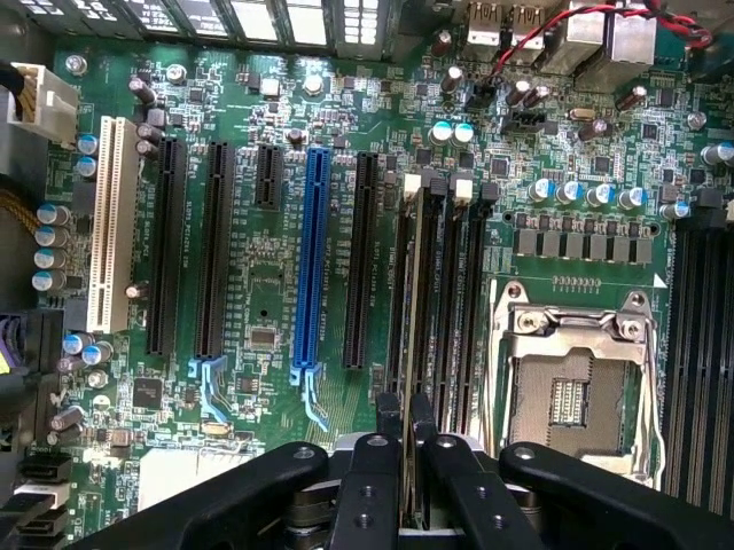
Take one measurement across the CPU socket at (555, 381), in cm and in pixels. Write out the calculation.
Actual size: about 7.6 cm
Opposite edges: (486, 376), (656, 389)
Apparent size = sqrt((656 - 486)^2 + (389 - 376)^2) = 170 px
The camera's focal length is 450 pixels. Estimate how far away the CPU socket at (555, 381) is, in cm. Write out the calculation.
Depth = focal length * actual size / apparent size = 450 * 7.6 / 170 = 20.1 cm
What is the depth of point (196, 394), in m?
0.192
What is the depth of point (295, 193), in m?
0.193
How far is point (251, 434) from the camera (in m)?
0.193
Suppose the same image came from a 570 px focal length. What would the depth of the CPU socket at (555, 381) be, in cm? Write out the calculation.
Depth = focal length * actual size / apparent size = 570 * 7.6 / 170 = 25.5 cm
